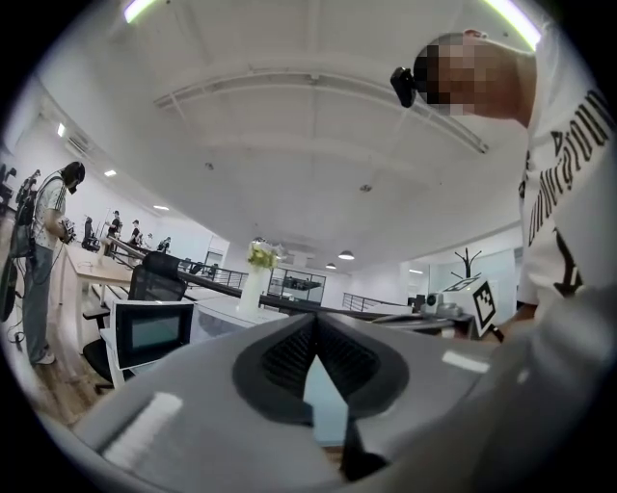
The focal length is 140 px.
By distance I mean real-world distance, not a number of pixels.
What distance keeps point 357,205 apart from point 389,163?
1156 millimetres

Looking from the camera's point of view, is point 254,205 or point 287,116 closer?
point 287,116

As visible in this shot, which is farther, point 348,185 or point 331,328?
point 348,185

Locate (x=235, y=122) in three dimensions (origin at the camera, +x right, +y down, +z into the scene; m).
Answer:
(-1.136, -1.930, 1.734)

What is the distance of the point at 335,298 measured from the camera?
18.999ft

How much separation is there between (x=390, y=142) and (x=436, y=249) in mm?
1951

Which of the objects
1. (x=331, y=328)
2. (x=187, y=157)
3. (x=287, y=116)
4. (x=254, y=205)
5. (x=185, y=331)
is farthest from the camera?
(x=254, y=205)

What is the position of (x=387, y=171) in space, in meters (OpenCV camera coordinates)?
(1.311, -1.240, 2.113)

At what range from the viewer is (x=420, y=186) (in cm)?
212.2

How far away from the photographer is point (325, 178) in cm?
255.2

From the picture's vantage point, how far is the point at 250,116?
1.642m

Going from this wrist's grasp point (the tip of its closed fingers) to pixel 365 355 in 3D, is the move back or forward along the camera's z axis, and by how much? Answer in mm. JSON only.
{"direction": "back", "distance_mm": 51}

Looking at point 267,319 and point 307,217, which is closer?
point 267,319

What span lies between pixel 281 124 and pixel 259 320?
2424mm

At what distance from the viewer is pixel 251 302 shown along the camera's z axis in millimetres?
603

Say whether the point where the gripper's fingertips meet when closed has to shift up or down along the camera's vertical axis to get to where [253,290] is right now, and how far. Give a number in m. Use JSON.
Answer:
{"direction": "down", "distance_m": 0.146}

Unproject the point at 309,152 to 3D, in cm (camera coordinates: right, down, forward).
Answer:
(2.3, -152.1, 213.5)

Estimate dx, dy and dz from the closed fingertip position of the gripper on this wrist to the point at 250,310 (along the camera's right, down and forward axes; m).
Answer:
(-0.269, 0.237, 0.486)

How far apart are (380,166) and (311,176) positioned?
3.997ft

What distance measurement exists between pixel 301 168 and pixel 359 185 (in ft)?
3.638

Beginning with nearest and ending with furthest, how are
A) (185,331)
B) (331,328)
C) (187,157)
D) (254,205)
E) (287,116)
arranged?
(331,328) → (185,331) → (287,116) → (187,157) → (254,205)

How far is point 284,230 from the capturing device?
461.6cm

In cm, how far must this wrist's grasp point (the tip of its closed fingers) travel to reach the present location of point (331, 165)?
262.4

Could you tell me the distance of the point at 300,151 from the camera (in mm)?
2148

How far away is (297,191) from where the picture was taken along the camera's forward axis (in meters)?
2.988

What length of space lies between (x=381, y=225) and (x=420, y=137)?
2.241 metres

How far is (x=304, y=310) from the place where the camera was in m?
1.099
